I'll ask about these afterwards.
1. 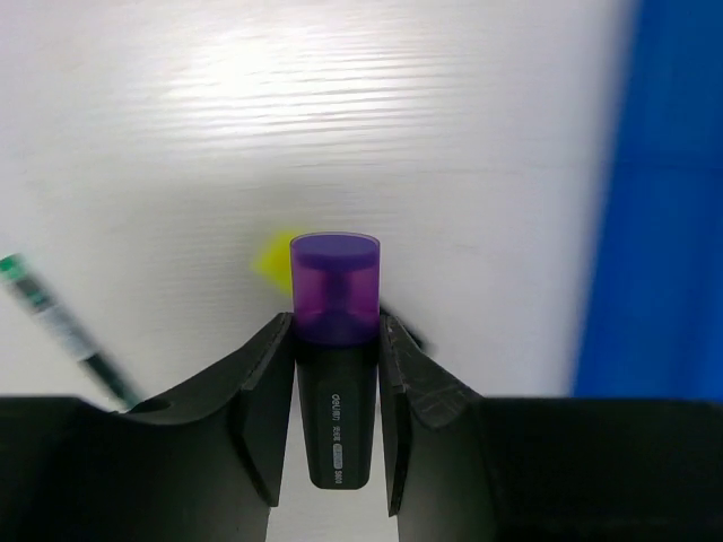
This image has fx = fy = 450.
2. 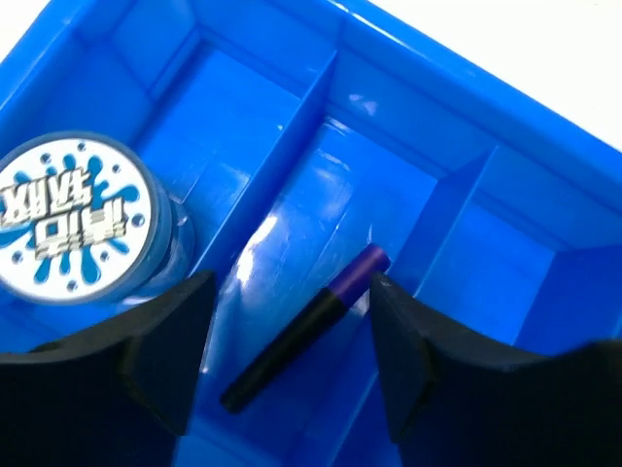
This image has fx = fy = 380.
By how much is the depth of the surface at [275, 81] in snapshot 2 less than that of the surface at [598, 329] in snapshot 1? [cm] 4.2
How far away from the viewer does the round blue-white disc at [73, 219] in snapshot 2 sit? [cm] 13.3
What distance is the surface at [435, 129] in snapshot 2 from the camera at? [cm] 17.9
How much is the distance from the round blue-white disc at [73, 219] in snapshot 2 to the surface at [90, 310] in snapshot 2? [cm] 8.3
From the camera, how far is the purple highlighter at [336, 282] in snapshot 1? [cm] 12.7
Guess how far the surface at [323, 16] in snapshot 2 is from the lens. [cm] 15.1
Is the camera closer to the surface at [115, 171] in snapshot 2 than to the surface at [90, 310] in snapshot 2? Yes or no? Yes
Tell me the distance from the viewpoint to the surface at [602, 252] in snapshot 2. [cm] 19.1
